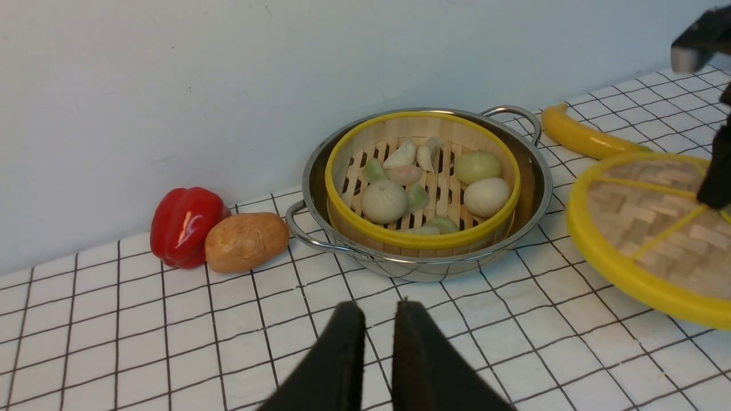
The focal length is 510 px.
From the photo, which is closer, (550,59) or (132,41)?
(132,41)

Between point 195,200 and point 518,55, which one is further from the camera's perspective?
point 518,55

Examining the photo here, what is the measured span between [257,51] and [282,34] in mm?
32

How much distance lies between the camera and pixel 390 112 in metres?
0.650

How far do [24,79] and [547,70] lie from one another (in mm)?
633

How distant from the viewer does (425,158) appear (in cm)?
63.7

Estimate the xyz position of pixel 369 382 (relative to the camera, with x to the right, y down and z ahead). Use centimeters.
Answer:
(0.2, 15.3, 46.2)

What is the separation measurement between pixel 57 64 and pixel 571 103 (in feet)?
2.227

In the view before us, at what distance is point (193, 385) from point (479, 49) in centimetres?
51.3

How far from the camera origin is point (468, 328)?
0.505m

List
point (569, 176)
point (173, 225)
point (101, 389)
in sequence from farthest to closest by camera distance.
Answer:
point (569, 176)
point (173, 225)
point (101, 389)

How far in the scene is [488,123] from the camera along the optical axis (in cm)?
64.7

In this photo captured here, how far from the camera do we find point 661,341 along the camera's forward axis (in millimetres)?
487

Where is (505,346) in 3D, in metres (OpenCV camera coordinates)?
(0.130, 0.128, 0.488)

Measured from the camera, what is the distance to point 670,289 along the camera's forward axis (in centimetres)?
39.5

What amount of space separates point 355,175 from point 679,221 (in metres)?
0.335

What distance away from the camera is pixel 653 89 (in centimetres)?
82.4

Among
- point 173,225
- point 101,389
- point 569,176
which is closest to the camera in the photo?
point 101,389

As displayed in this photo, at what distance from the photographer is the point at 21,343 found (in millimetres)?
515

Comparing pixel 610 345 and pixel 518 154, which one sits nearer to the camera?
pixel 610 345

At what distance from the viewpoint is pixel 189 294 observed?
1.807 ft

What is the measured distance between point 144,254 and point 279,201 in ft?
0.557

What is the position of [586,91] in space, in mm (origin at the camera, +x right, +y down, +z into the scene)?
(337, -185, 797)
